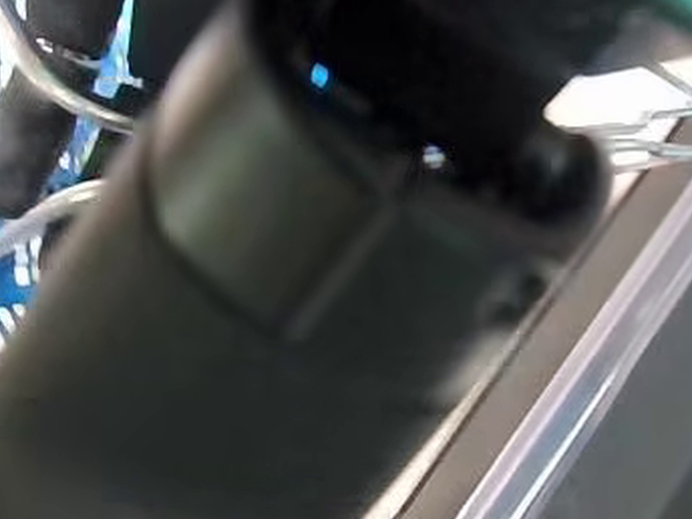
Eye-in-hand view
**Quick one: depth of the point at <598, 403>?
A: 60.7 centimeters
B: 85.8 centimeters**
A

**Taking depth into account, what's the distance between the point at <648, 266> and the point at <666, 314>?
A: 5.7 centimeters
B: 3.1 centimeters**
A

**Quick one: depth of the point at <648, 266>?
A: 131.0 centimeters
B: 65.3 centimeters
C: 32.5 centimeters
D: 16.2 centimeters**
B

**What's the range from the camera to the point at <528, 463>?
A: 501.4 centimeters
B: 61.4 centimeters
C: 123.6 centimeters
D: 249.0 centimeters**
B

